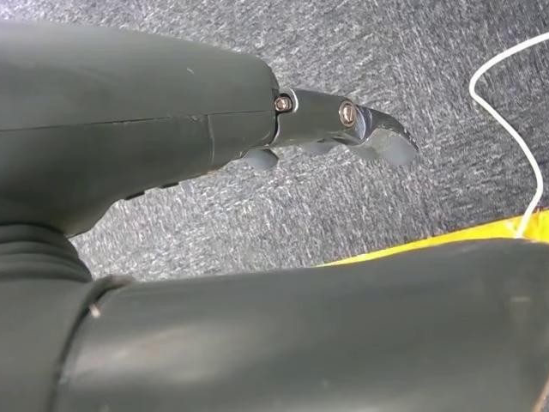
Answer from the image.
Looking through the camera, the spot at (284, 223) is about 28.9 inches away.
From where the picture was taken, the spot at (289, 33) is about 26.5 inches away.
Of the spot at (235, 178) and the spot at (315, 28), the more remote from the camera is the spot at (235, 178).
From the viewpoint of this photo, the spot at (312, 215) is 27.5 inches away.
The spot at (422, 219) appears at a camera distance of 23.3 inches.
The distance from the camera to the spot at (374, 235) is 25.2 inches.
